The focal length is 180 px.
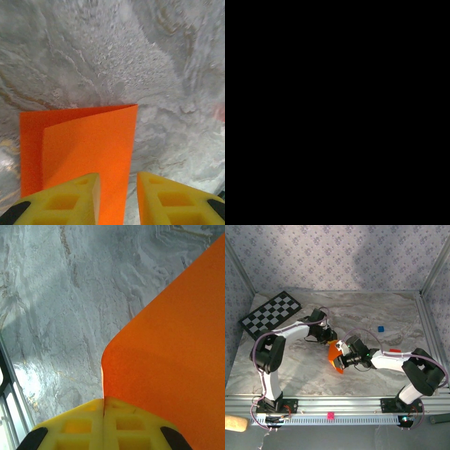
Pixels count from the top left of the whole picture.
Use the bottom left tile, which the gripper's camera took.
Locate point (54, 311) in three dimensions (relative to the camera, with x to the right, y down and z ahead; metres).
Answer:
(-0.075, -0.034, 0.233)

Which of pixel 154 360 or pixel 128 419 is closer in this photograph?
pixel 128 419

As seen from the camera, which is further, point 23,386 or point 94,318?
point 23,386

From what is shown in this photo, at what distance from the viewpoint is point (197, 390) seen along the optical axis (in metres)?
0.118

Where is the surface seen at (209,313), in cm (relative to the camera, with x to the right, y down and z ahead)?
(6.2, -1.5, 12.0)

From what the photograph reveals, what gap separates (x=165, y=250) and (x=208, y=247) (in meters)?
0.031

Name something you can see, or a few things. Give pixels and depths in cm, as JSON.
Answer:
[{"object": "marble table", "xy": [45, 295], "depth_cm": 25.1}]

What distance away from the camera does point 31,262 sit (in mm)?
292

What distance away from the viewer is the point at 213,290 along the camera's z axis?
12.0 cm

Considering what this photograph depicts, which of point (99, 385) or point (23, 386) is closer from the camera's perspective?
point (99, 385)

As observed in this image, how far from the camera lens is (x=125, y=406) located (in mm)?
80

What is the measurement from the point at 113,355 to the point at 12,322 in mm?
225

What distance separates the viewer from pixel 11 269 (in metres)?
0.335

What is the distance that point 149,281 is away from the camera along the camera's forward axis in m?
0.156

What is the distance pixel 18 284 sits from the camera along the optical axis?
0.309m

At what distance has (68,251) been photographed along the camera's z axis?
0.763ft

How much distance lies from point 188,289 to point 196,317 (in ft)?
0.068

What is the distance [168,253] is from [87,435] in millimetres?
146
